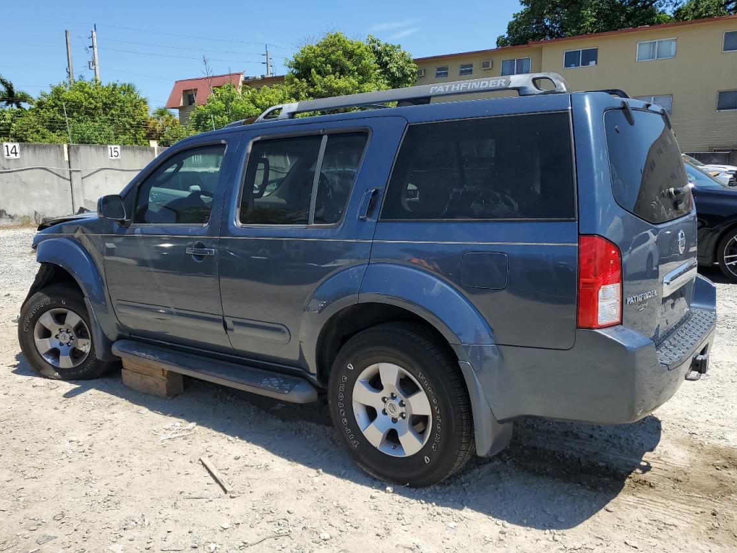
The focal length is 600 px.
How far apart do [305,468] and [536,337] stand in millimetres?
1588

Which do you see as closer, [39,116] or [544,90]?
[544,90]

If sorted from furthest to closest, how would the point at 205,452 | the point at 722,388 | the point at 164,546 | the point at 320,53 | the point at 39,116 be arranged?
the point at 320,53 → the point at 39,116 → the point at 722,388 → the point at 205,452 → the point at 164,546

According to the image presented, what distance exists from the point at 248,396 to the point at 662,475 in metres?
2.84

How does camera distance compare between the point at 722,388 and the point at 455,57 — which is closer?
the point at 722,388

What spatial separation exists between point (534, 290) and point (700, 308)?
169 centimetres

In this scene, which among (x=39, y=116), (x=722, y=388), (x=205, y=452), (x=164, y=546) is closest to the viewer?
(x=164, y=546)

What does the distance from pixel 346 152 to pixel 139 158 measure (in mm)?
21675

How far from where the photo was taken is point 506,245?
2765mm

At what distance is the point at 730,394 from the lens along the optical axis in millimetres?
4356

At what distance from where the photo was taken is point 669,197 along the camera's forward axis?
320 centimetres

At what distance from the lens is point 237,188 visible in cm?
384

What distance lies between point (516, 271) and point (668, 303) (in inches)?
36.7

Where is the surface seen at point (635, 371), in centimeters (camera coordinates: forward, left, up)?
(260, -114, -41)

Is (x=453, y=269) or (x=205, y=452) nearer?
(x=453, y=269)

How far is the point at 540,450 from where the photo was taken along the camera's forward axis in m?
3.63

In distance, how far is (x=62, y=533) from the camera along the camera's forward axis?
9.39 feet

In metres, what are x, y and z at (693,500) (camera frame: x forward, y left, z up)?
(3.06, -1.64, -1.13)

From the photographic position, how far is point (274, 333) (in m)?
3.60

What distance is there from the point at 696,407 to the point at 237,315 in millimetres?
3156

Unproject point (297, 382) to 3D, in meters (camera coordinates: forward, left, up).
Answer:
(3.54, 0.42, -0.63)

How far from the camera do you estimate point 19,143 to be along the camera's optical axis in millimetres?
19203

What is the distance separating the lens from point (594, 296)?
8.46 ft
